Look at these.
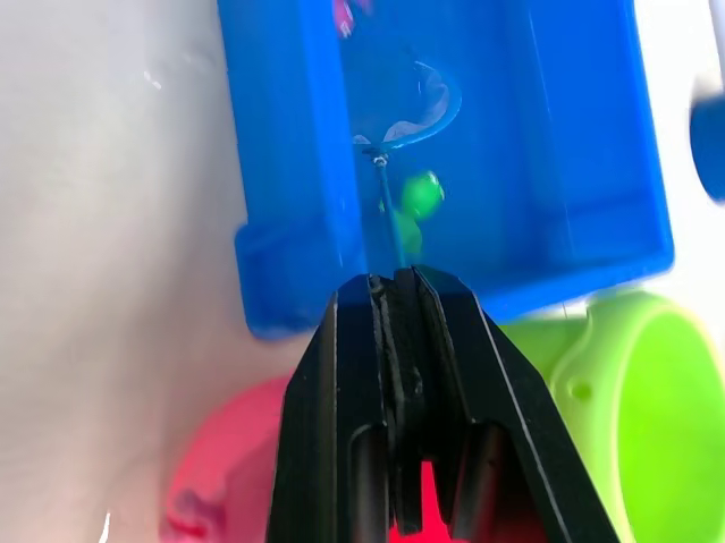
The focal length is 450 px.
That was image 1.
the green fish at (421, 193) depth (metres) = 0.19
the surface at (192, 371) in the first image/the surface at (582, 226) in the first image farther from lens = surface at (582, 226) in the first image
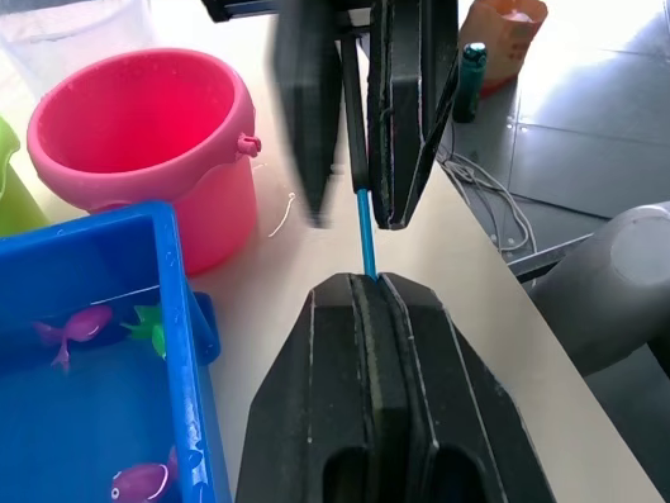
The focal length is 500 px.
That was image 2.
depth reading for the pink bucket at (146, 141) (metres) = 0.31
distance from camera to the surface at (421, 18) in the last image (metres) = 0.12
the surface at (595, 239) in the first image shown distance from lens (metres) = 0.22
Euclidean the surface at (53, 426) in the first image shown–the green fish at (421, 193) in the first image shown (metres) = 0.16
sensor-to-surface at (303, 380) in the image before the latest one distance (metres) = 0.06
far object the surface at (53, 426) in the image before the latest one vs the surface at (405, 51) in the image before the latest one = surface at (405, 51) in the image before the latest one
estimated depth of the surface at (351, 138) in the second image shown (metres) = 0.12
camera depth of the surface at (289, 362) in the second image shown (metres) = 0.07
